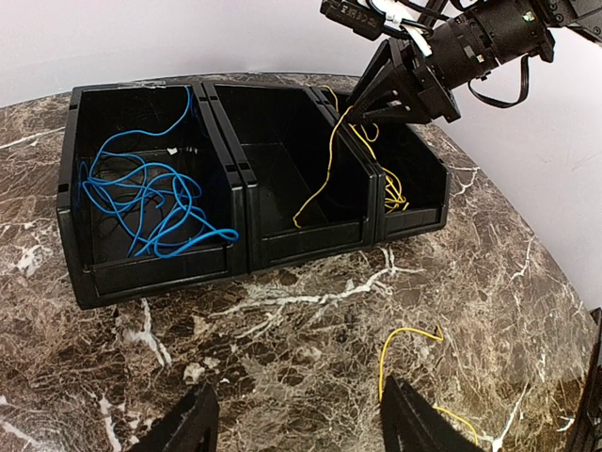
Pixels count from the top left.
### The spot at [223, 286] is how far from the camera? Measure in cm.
About 24.7 cm.

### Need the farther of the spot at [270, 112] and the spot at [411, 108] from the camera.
The spot at [270, 112].

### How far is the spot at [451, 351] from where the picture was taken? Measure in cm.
About 27.6 cm.

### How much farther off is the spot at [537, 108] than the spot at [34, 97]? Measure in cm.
About 16.9 cm.

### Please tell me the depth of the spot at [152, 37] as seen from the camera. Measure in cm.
About 36.8 cm.

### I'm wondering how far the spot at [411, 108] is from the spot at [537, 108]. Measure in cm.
About 46.7 cm.

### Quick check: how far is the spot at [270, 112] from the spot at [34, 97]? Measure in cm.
About 33.5 cm.

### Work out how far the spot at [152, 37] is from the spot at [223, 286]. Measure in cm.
About 36.3 cm.

